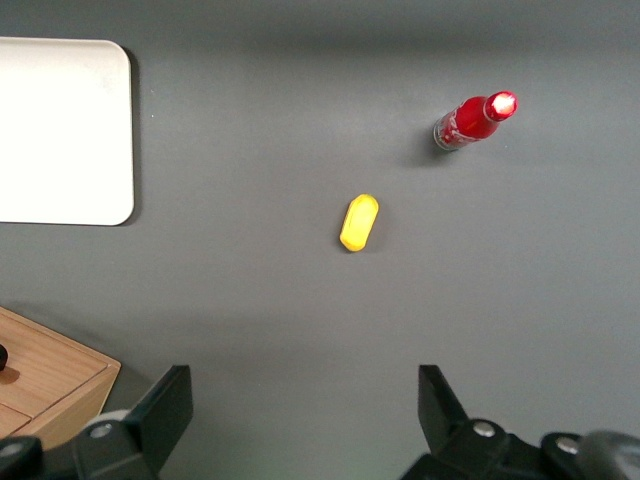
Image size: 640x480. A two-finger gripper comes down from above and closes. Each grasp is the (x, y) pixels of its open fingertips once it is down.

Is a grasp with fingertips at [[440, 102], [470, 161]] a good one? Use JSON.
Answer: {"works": false, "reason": "misses"}

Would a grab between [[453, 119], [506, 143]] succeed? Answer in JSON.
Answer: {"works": false, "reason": "slips"}

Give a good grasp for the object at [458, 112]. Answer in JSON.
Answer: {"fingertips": [[476, 92], [495, 137]]}

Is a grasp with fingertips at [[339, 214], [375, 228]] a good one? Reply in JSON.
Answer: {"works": true}

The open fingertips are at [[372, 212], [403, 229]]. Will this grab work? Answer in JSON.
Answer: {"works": false, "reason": "finger_hits_object"}

